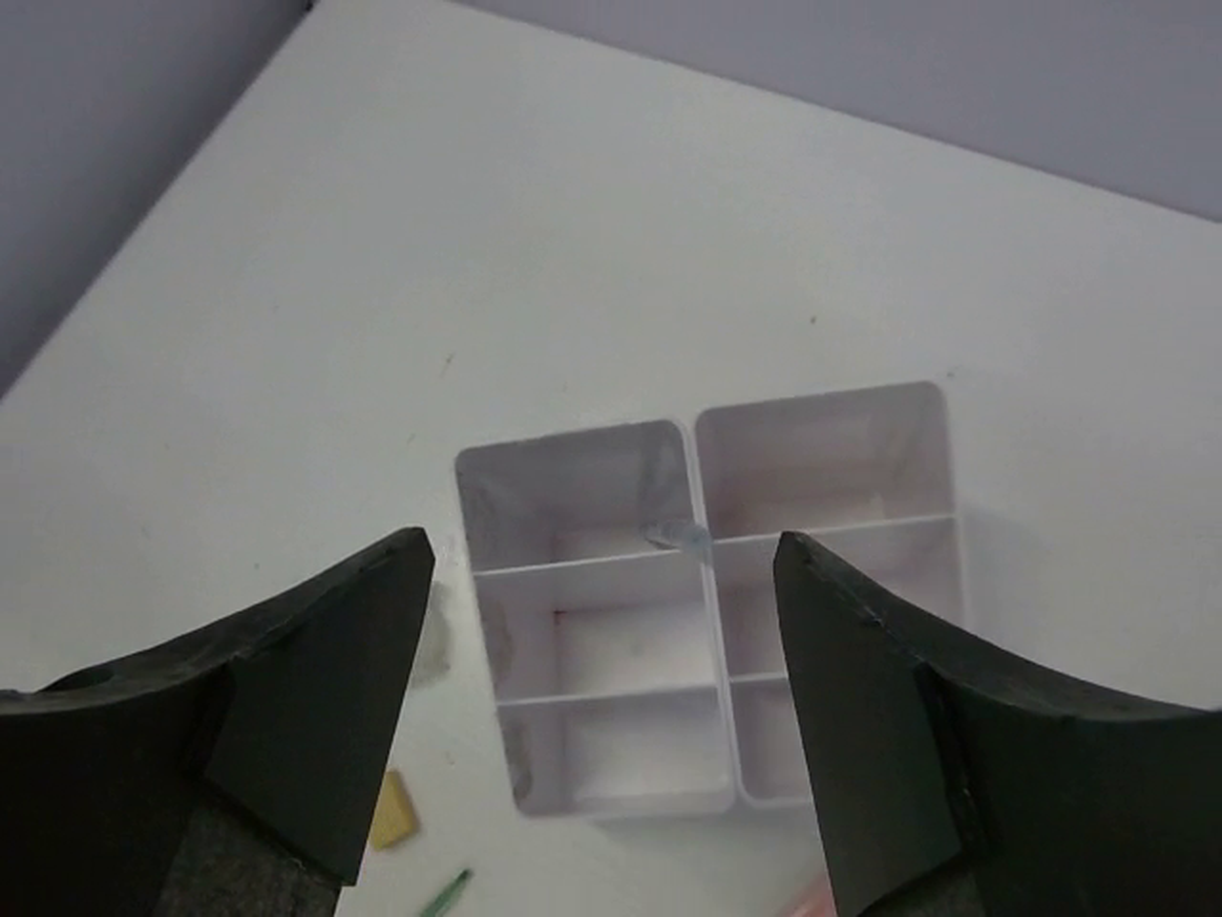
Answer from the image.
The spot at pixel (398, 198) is 0.0 centimeters above the table.
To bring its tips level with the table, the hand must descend 25.6 centimeters.
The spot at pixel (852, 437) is 10.0 centimeters above the table.
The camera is 40.0 centimeters above the table.
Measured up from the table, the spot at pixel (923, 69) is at 5.0 centimeters.
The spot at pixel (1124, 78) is 7.6 centimeters above the table.
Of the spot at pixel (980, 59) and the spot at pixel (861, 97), the spot at pixel (980, 59) is higher.
